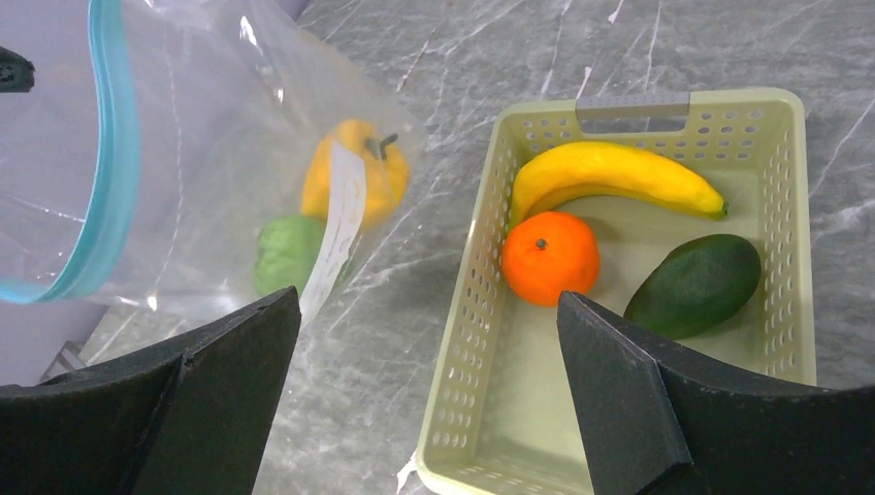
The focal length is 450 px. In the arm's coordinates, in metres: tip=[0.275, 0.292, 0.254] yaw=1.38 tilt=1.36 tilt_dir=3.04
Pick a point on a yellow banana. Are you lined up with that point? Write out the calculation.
Yellow banana: pixel (581, 169)
Going straight down, the gripper lands at: (563, 400)
Error right in the picture ≈ 0.044 m
Error up in the picture ≈ 0.157 m
Picture right, in the arm's axes = (cos(yaw), sin(yaw)) = (cos(1.38), sin(1.38)) = (0.190, 0.982)
Picture up, in the arm's axes = (-sin(yaw), cos(yaw)) = (-0.982, 0.190)
Move = error right · picture right + error up · picture up = 0.044 · (0.190, 0.982) + 0.157 · (-0.982, 0.190) = (-0.146, 0.073) m
Goal = tip + move = (0.275, 0.292) + (-0.146, 0.073) = (0.129, 0.365) m
Length of the move = √((-0.146)² + 0.073²) = 0.163 m
Lined up (within 0.02 m)? 0.163 ≥ 0.02, so no
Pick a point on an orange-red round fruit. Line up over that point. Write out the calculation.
Orange-red round fruit: pixel (551, 262)
Going straight down, the gripper lands at: (563, 400)
Error right in the picture ≈ 0.013 m (measured parallel to the ground, though from here the point appears left of the landing spot)
Error up in the picture ≈ 0.085 m
Picture right, in the arm's axes = (cos(yaw), sin(yaw)) = (cos(1.38), sin(1.38)) = (0.190, 0.982)
Picture up, in the arm's axes = (-sin(yaw), cos(yaw)) = (-0.982, 0.190)
Move = error right · picture right + error up · picture up = 0.013 · (0.190, 0.982) + 0.085 · (-0.982, 0.190) = (-0.081, 0.029) m
Goal = tip + move = (0.275, 0.292) + (-0.081, 0.029) = (0.194, 0.321) m
Length of the move = √((-0.081)² + 0.029²) = 0.086 m
Lined up before moving (within 0.02 m)? 0.086 ≥ 0.02, so no
